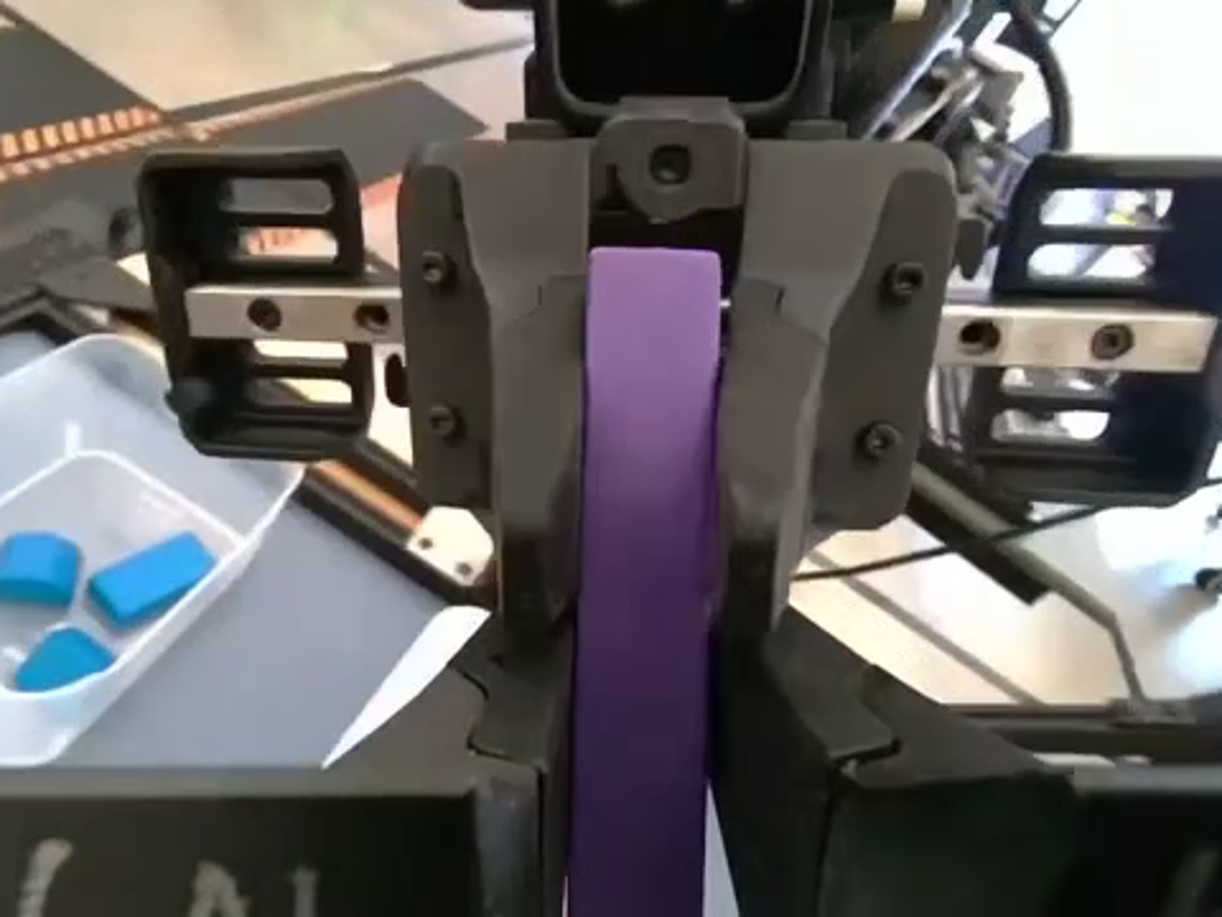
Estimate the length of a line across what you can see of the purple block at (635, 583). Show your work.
Real size ≈ 1.4 cm
Edges: (582, 581), (714, 586)
Size in the image = √((714 − 582)² + (586 − 581)²) = 132 px
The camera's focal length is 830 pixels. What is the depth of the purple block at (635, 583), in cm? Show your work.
Depth = focal length × real size / size in the image = 830 × 1.4 / 132 = 8.8 cm
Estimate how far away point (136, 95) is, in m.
2.271
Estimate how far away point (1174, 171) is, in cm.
12.5
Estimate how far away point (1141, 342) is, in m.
0.134
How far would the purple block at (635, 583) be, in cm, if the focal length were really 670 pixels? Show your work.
Depth = focal length × real size / size in the image = 670 × 1.4 / 132 = 7.1 cm
